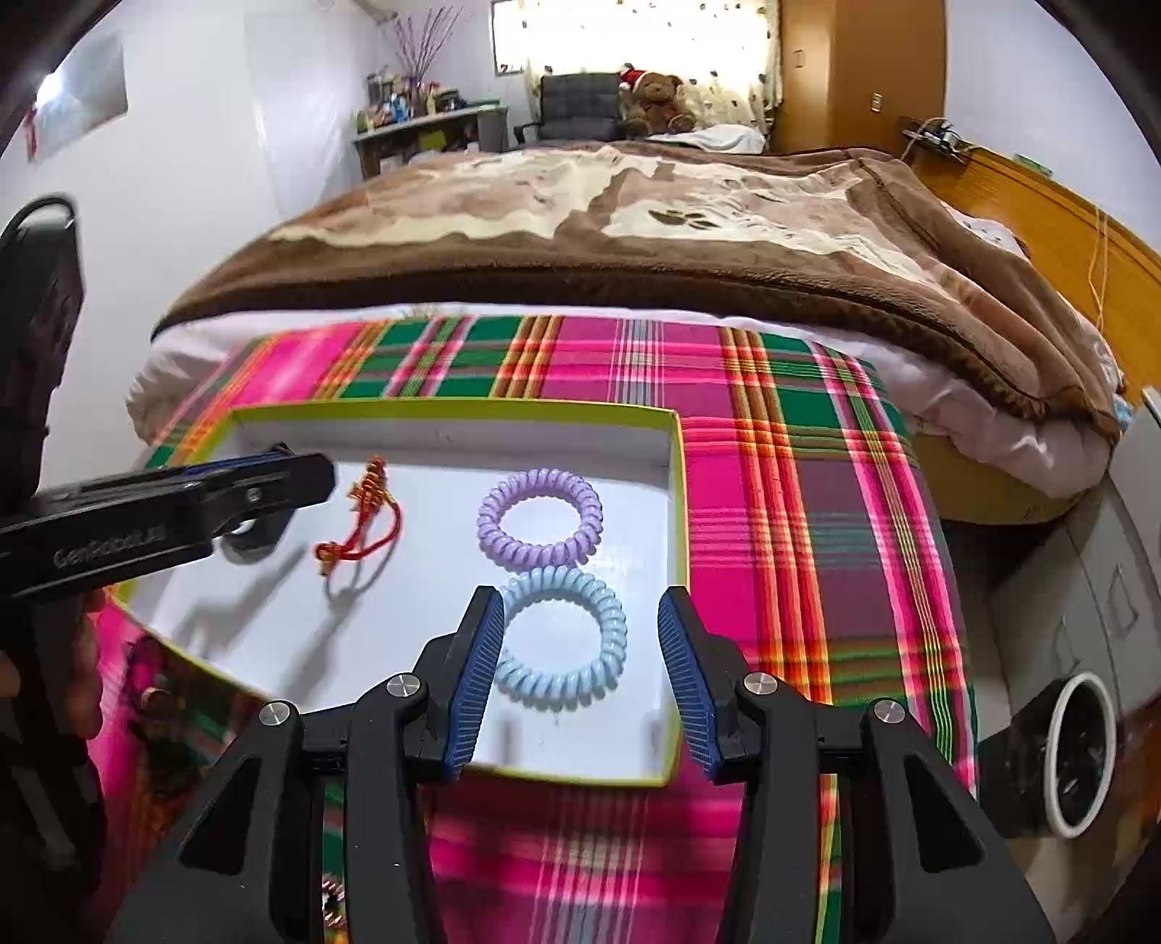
**Hey, how wide's the purple coil at pixel (x=517, y=555), in centimetres? Tell me briefly.**
Close to 5 centimetres.

**How far back from the lens is the brown blanket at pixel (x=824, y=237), in centimetres? Tell me briefly.**
Estimated at 67 centimetres.

**Which lies at a shorter distance from the camera: the purple coil at pixel (x=517, y=555) or the pale blue coil at pixel (x=558, y=690)? Tell me briefly.**
The pale blue coil is in front.

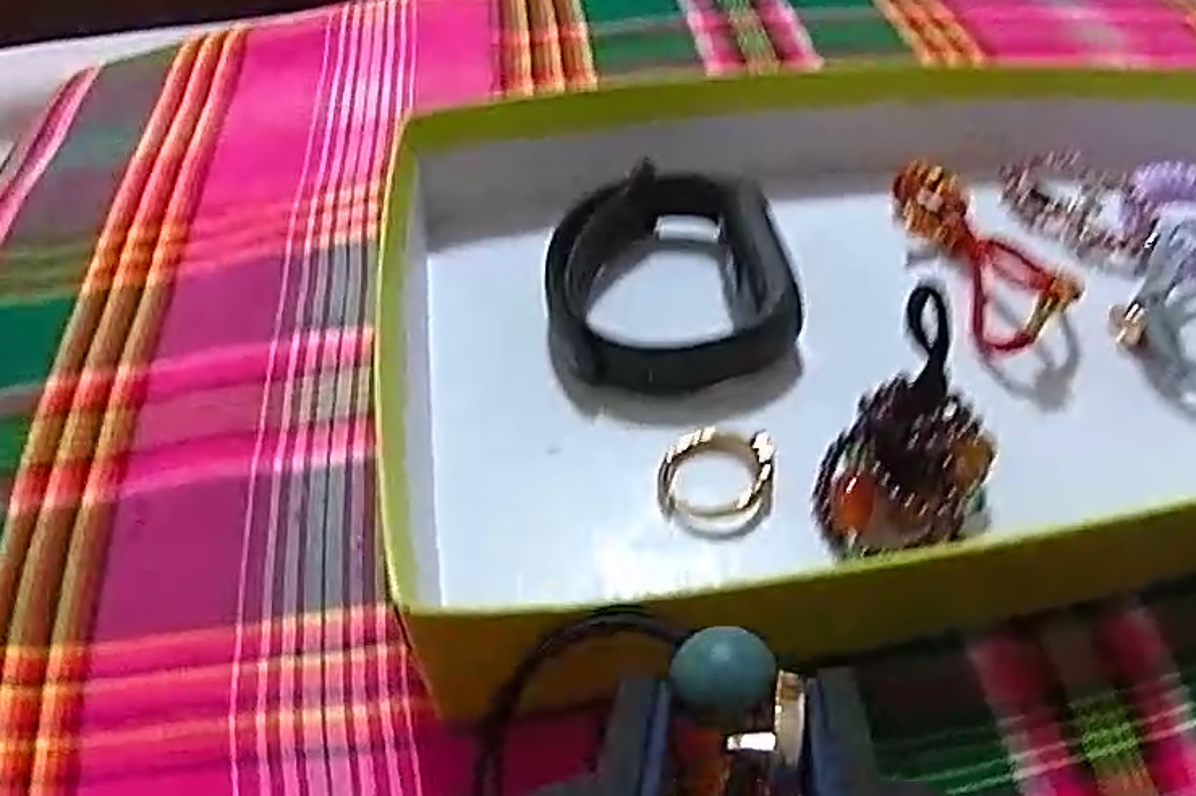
**How far back from the lens is the teal bead, in centimetres? Tell me briefly.**
Estimated at 12 centimetres.

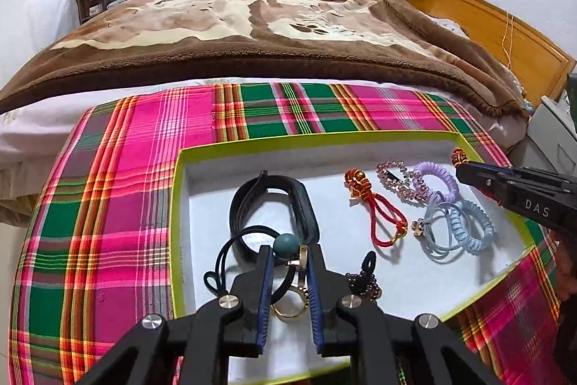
**How far back from the lens is the teal bead, in centimetres? Tell me briefly.**
Estimated at 12 centimetres.

